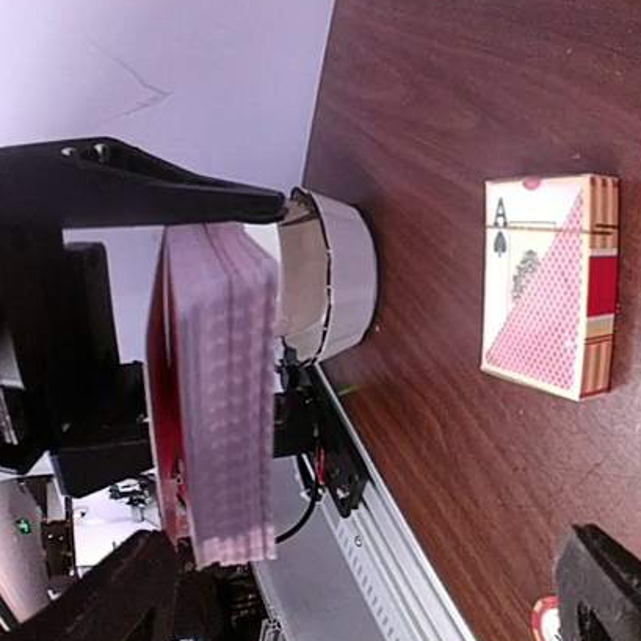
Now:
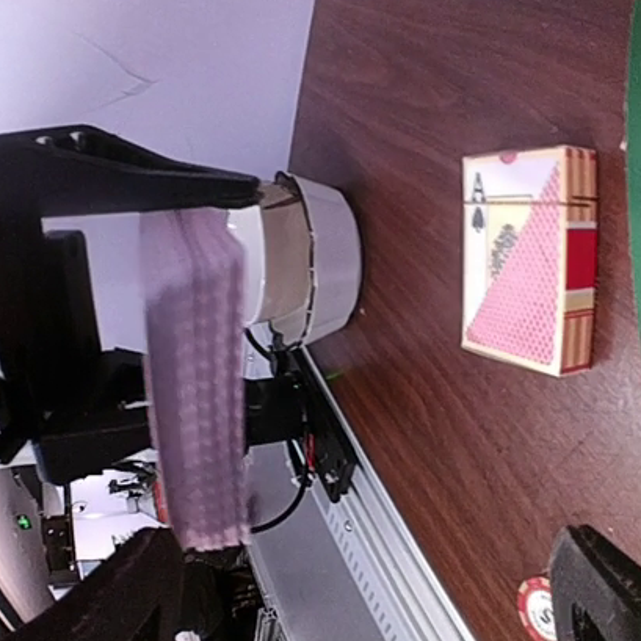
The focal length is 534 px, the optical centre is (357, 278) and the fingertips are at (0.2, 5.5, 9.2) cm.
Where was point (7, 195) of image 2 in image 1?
[29, 205]
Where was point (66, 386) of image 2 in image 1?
[85, 398]
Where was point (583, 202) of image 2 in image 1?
[605, 230]
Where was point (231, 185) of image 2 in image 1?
[257, 200]
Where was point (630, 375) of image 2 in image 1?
out of view
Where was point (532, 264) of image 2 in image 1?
[554, 290]
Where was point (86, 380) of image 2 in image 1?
[106, 392]
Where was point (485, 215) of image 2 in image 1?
[507, 240]
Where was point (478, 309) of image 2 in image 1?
[499, 332]
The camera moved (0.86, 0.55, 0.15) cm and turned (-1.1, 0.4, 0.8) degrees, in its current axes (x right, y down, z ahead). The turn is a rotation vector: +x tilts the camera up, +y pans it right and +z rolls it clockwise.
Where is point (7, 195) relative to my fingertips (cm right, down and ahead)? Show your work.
Match in image 1: (29, 205)
Lens distortion: too large to triangulate
Estimated depth ≈ 12.0 cm
Right of the camera ≈ -9.4 cm
Down from the camera ≈ -2.2 cm
Offset = (right, down, depth) - fingertips = (-9.4, -2.2, 12.0) - (0.2, 5.5, 9.2) = (-9.6, -7.7, 2.8) cm
If I closed now, would that point be between the fingertips? no
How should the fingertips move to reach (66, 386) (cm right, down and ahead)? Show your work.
Match in image 1: (85, 398)
Lens distortion: too large to triangulate
Estimated depth ≈ 16.0 cm
Right of the camera ≈ -9.9 cm
Down from the camera ≈ 3.6 cm
Offset = (right, down, depth) - fingertips = (-9.9, 3.6, 16.0) - (0.2, 5.5, 9.2) = (-10.1, -1.9, 6.8) cm
If I closed now, would that point be between the fingertips? no
